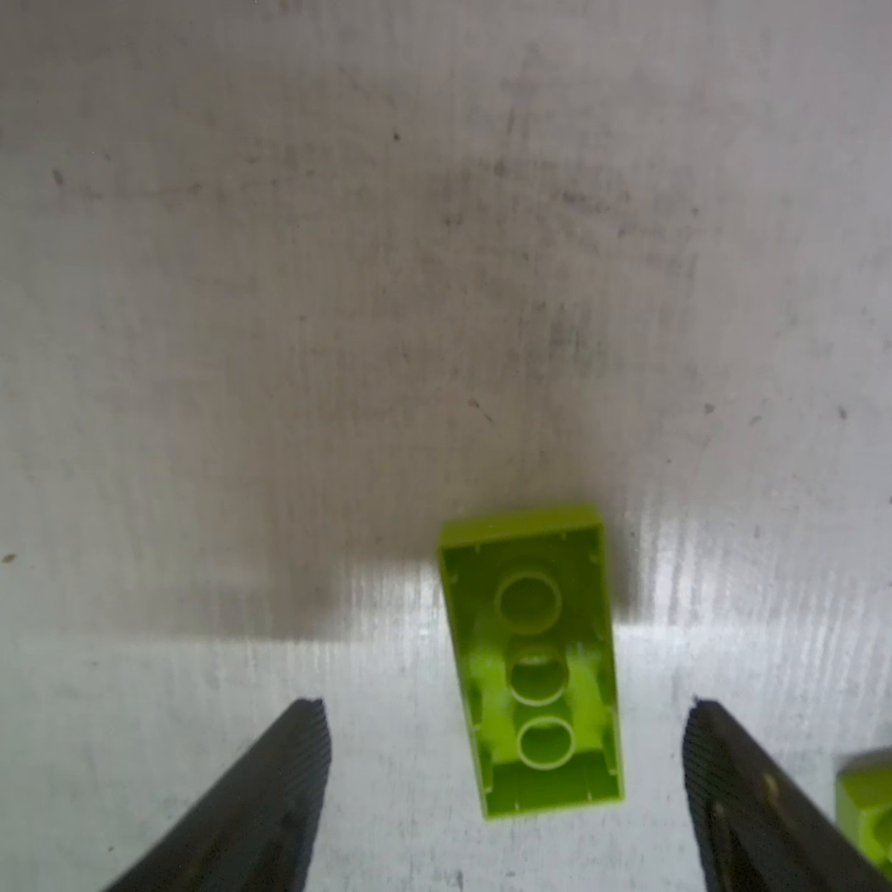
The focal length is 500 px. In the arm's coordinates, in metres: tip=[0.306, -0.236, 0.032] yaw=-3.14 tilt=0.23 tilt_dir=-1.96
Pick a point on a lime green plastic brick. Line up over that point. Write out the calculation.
Lime green plastic brick: at (528, 664)
Where the gripper would land: (502, 695)
Offset right in the image ≈ 0.005 m
Offset up in the image ≈ 0.007 m
Image right, in the arm's axes = (cos(yaw), sin(yaw)) = (cos(-3.14), sin(-3.14)) = (-1.000, -0.002)
Image up, in the arm's axes = (-sin(yaw), cos(yaw)) = (0.002, -1.000)
Move = offset right * image right + offset up * image up = 0.005 * (-1.000, -0.002) + 0.007 * (0.002, -1.000) = (-0.005, -0.007) m
Target = tip + move = (0.306, -0.236) + (-0.005, -0.007) = (0.301, -0.243) m
Distance to move = sqrt((-0.005)^2 + (-0.007)^2) = 0.009 m
Already lined up (within 0.02 m)? 0.009 < 0.02, so yes
